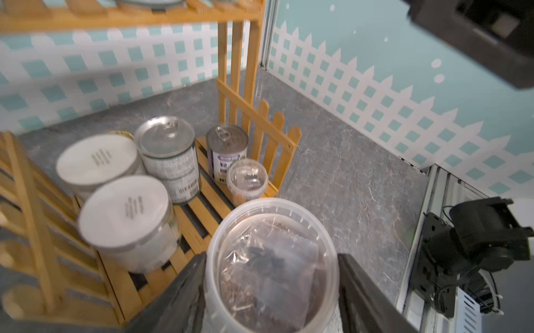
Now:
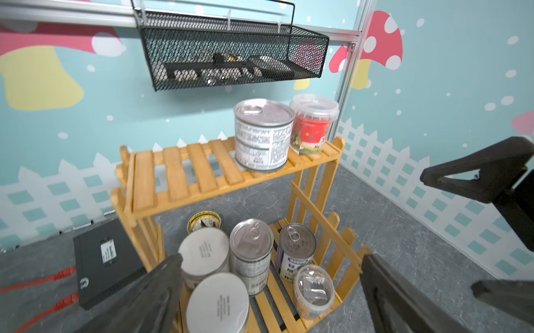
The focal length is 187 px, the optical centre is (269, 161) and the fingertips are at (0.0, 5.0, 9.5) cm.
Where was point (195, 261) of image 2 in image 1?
[87, 170]
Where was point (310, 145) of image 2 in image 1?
out of view
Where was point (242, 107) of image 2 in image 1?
out of view
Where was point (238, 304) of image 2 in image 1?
[155, 201]
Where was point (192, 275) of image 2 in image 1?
[83, 186]
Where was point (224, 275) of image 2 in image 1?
[132, 179]
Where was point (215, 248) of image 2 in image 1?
[117, 154]
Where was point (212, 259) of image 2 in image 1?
[114, 165]
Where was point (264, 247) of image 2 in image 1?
[183, 141]
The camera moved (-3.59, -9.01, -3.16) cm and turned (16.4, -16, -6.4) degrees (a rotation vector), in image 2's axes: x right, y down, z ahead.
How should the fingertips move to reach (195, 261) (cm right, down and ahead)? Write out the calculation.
Match in image 1: (87, 170)
Lens distortion: small, but non-square pixels can throw off triangulation
Estimated depth ≈ 29.8 cm
Right of the camera ≈ -11.8 cm
Down from the camera ≈ 15.0 cm
Offset = (right, down, depth) − fingertips = (-11.8, 15.0, 29.8) − (0.0, 5.0, 9.5) = (-11.8, 10.0, 20.3) cm
Is that point where the fingertips would close? no
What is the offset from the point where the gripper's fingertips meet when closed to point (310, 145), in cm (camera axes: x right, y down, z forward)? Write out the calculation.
Match in image 1: out of view, so can't triangulate
Estimated depth ≈ 27.0 cm
Right of the camera = (x − centre x) × depth / focal length = (310 − 269) × 27.0 / 187 = 5.9 cm
Down from the camera = (y − centre y) × depth / focal length = (145 − 161) × 27.0 / 187 = -2.3 cm
Offset = (right, down, depth) − fingertips = (5.9, -2.3, 27.0) − (0.0, 5.0, 9.5) = (5.9, -7.3, 17.5) cm
Is that point where the fingertips would close? no
